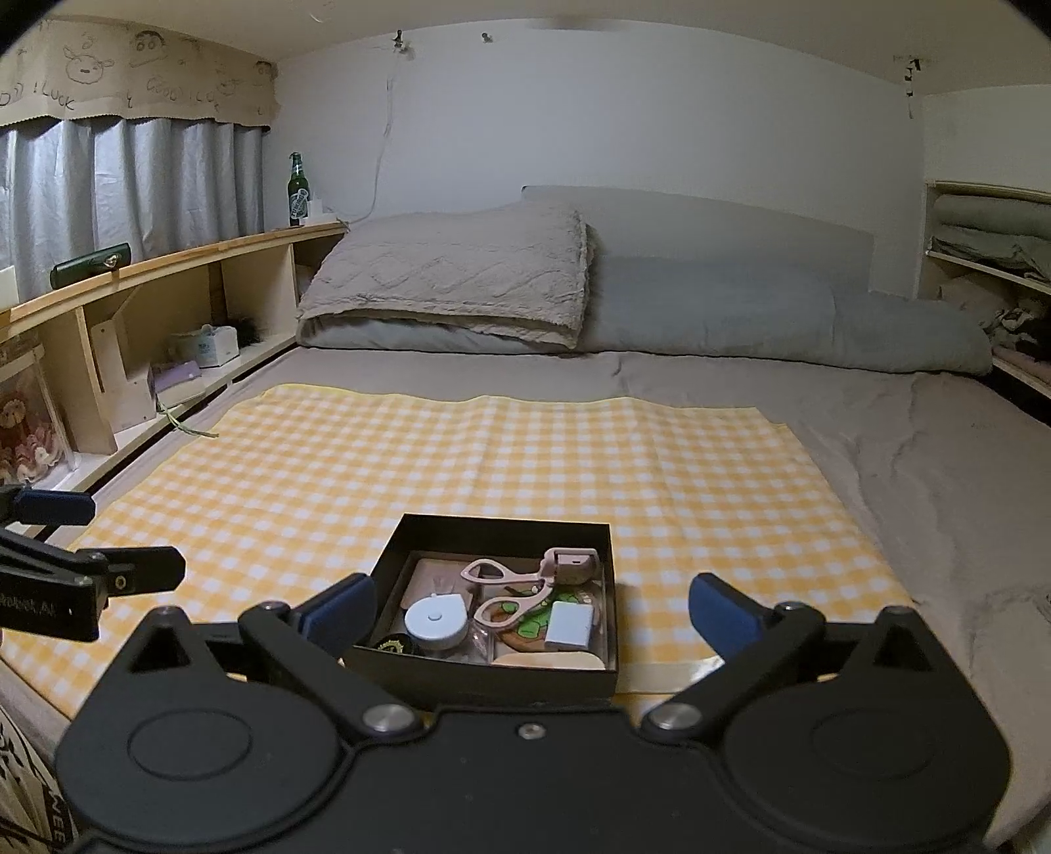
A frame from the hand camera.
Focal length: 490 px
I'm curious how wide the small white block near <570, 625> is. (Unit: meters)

My estimate is 0.04m.

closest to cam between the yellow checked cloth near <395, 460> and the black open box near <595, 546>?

The black open box, by the look of it.

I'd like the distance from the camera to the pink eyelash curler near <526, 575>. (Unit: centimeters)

Estimated at 44cm.

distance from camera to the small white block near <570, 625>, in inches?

Close to 15in.

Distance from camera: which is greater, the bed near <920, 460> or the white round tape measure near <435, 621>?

Looks like the bed.

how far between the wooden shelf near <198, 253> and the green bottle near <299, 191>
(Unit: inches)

Close to 27in.

